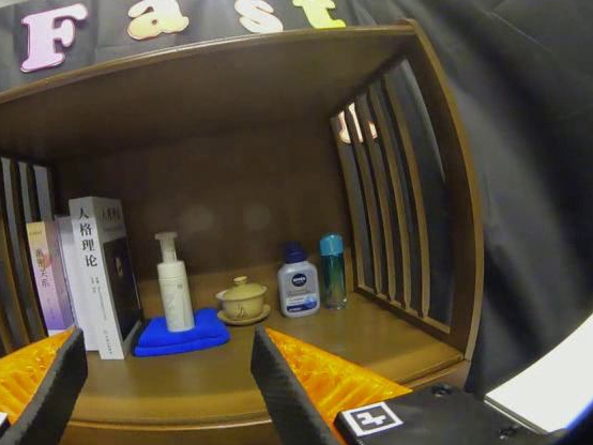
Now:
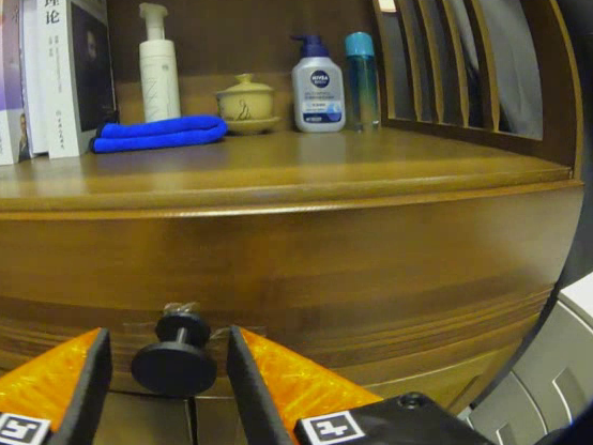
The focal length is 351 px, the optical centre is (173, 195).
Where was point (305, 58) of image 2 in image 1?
[287, 264]
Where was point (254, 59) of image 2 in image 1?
[247, 249]
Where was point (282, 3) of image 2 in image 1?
[267, 200]
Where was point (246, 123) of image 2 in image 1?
[243, 321]
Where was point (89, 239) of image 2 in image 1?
[160, 442]
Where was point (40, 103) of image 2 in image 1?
[88, 322]
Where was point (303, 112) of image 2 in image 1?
[286, 306]
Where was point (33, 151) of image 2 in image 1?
[86, 349]
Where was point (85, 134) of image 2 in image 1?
[125, 341]
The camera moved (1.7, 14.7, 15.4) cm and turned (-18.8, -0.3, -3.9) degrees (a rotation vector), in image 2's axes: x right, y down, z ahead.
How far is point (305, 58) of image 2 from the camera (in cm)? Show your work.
In image 1: (287, 264)
Lens distortion: too large to triangulate
Estimated depth ≈ 36.9 cm
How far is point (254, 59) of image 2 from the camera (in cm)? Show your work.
In image 1: (247, 249)
Lens distortion: too large to triangulate
Estimated depth ≈ 45.1 cm
